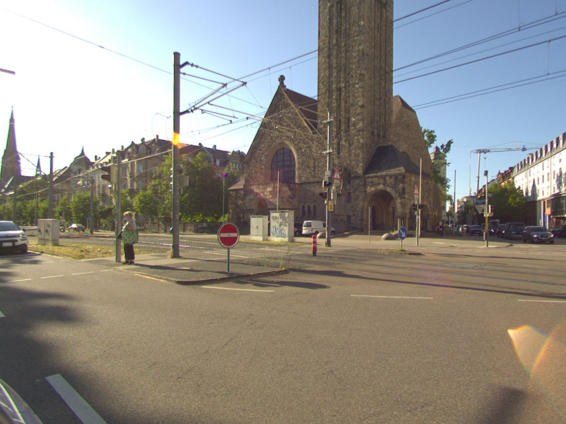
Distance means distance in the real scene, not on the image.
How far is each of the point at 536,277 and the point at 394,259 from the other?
5.30m

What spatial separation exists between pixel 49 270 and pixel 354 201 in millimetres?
35654

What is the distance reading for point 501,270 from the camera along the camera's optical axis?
10.6 m

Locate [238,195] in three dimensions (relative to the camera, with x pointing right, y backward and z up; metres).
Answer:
(-7.03, -59.34, 2.55)

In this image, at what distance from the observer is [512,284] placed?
7776 millimetres

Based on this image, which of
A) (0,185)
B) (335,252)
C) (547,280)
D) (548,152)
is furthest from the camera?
(548,152)

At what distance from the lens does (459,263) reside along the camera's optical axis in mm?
12698

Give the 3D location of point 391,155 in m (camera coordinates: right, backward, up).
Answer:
(12.67, -42.51, 6.41)

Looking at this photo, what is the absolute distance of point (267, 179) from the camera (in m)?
55.1

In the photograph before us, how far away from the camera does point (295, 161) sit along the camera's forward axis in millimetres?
50881

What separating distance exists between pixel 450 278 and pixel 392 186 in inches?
1278

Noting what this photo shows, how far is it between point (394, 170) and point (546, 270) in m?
30.4

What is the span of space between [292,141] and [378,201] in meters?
14.5

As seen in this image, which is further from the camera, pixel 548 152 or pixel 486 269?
pixel 548 152

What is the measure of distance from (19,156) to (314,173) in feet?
101

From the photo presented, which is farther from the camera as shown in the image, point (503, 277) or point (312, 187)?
point (312, 187)

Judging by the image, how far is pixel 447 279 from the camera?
8.55 meters

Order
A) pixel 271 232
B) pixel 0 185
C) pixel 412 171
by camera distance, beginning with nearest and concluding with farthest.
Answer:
pixel 271 232 < pixel 412 171 < pixel 0 185

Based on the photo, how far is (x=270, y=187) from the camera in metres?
48.6

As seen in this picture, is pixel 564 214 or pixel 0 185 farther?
pixel 564 214

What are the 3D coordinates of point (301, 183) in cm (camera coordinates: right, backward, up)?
(255, -4949, 380)

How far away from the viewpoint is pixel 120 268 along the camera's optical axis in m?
11.1

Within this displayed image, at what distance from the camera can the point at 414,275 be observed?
9.46 meters
